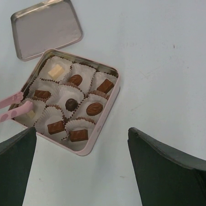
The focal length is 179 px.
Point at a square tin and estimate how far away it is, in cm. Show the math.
Position in the image: (104, 117)
Edge pixels: (44, 137), (83, 58)
Span in the image = √((83 - 44)² + (137 - 58)²) = 88 px
Actual span ≈ 18.8 cm
Depth = focal length × actual span / span in the image = 179 × 18.8 / 88 = 38.2 cm
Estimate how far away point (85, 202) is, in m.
0.324
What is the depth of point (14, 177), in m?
0.103
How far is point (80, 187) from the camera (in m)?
0.335
